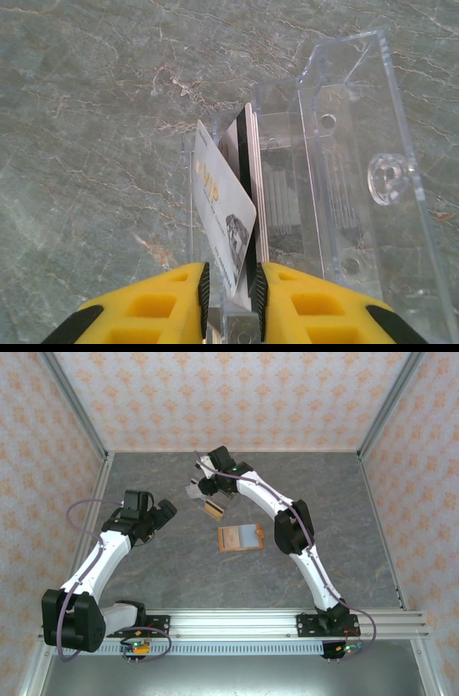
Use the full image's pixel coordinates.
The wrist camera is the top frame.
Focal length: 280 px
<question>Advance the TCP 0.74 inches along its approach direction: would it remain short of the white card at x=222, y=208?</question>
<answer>Yep</answer>
